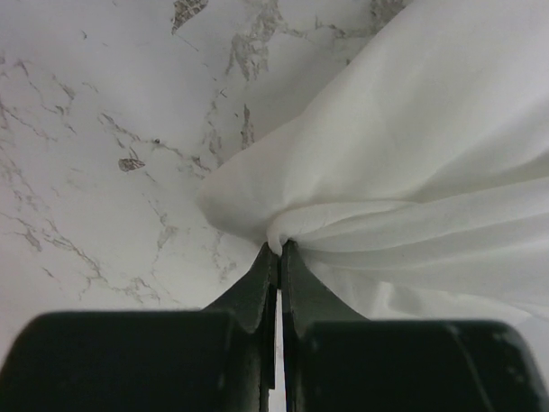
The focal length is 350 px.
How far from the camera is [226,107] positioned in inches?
4.95

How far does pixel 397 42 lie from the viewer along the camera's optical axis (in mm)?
102

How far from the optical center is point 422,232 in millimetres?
131

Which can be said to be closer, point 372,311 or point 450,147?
point 450,147

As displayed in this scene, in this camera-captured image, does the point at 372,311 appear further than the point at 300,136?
Yes

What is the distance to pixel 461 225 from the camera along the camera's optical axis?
12.8 centimetres

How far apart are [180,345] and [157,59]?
0.11 m

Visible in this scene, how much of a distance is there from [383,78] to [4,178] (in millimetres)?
157

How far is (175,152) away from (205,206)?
0.083 ft

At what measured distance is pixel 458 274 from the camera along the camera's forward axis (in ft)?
0.45

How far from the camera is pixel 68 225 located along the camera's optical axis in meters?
0.16

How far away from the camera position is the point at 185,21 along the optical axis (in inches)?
4.37

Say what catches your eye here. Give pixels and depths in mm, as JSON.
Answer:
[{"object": "white cloth", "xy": [424, 168], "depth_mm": 122}]

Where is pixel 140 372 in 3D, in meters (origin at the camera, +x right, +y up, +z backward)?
(-0.012, -0.014, -0.031)

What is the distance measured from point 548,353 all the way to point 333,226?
16.0 centimetres

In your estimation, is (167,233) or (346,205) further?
(167,233)

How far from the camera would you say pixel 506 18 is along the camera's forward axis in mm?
99

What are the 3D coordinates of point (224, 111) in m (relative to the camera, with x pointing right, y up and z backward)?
(-0.018, 0.034, -0.127)
